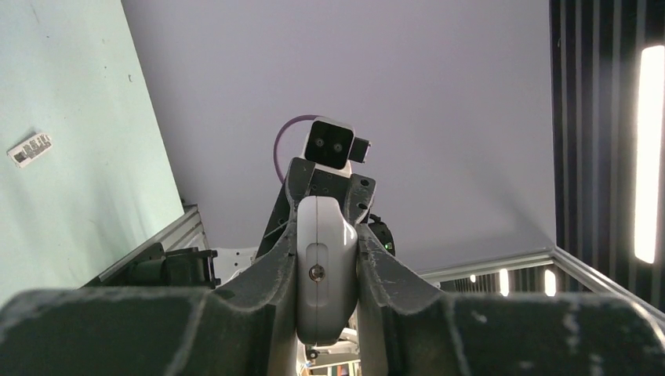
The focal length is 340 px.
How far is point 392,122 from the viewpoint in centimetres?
82.6

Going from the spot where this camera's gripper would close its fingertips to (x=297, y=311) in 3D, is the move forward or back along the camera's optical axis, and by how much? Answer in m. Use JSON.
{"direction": "back", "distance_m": 0.047}

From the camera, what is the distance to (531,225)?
894 millimetres

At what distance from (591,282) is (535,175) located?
0.28 metres

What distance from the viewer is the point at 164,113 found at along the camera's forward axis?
0.81 m

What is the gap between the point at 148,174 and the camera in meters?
0.69

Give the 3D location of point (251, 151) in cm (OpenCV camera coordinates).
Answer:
(-20.8, -9.2, 83.7)

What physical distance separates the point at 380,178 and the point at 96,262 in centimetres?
60.9

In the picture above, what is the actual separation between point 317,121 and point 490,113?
65.9cm

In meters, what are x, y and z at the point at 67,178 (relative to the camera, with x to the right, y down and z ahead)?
(-0.389, -0.015, 0.485)

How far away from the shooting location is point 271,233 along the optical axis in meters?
0.26

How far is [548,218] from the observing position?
0.89m

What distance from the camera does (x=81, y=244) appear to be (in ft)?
1.61

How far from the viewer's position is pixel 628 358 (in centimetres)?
3.0

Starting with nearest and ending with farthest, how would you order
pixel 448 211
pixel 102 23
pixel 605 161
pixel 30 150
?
pixel 30 150 < pixel 102 23 < pixel 448 211 < pixel 605 161

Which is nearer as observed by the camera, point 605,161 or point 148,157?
point 148,157

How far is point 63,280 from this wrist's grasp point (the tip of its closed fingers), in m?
0.48

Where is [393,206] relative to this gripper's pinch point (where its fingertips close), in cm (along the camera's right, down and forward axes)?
(15.2, 2.7, 72.5)

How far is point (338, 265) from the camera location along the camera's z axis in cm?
10.4

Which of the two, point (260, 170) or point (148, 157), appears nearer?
point (148, 157)

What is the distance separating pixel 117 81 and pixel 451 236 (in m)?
0.84

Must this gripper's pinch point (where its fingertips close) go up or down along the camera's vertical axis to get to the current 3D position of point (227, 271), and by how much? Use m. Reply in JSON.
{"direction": "down", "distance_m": 0.120}

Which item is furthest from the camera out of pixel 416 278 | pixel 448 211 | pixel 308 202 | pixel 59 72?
pixel 448 211

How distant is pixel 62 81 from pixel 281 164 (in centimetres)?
45.2

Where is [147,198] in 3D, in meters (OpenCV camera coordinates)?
(-0.376, 0.020, 0.673)

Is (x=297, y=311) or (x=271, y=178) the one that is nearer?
(x=297, y=311)

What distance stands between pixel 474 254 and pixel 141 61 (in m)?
0.96
